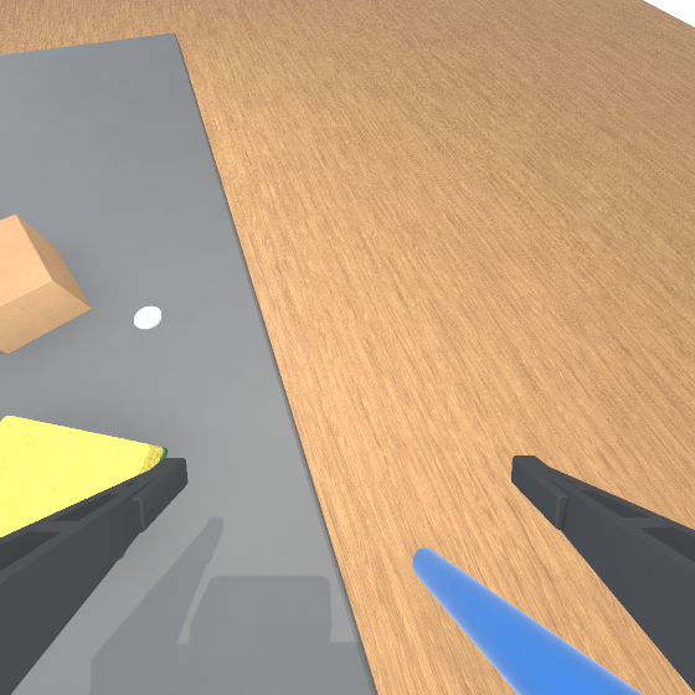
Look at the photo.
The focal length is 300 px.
The estimated depth of the spot at column 567, row 260 from the camera is 148 cm.
Of the sponge located at column 61, row 468 and the box located at column 32, row 286, the one sitting further away is the box.
Along the optical axis, the spot at column 593, row 206 is offset behind the spot at column 376, row 478 by 61 cm.
The segment joining the spot at column 103, row 202 and the sponge located at column 61, row 468 has a length of 31 cm.
In camera coordinates, the coin located at column 148, row 318 has a depth of 28 cm.
